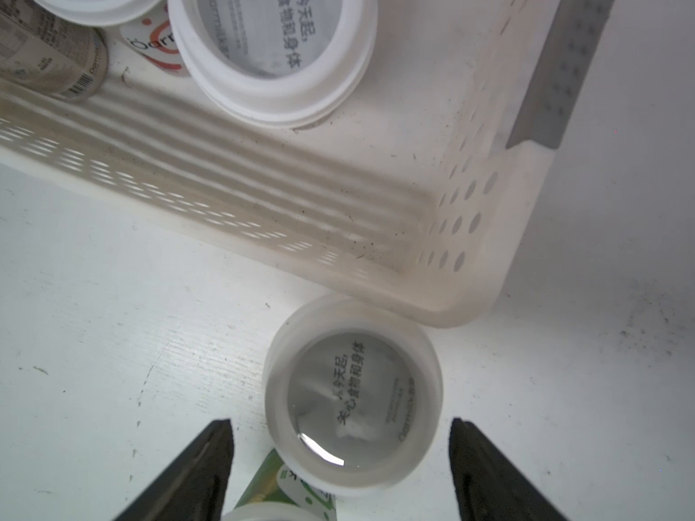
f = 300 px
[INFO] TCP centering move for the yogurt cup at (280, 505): Left by 0.024 m, down by 0.053 m
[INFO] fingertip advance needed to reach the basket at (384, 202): 0.115 m
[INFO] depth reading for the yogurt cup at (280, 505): 0.127 m
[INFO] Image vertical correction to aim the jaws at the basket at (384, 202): Up
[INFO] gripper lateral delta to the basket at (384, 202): Right by 0.028 m
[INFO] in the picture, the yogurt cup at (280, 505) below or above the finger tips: Below
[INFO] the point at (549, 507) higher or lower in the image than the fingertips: Lower
